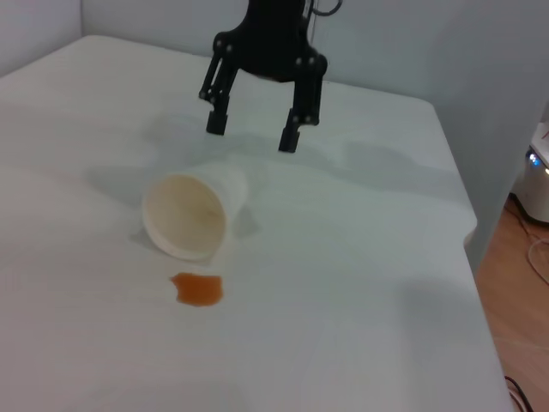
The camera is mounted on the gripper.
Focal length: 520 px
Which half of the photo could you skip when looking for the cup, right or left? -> right
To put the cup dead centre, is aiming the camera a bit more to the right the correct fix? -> no
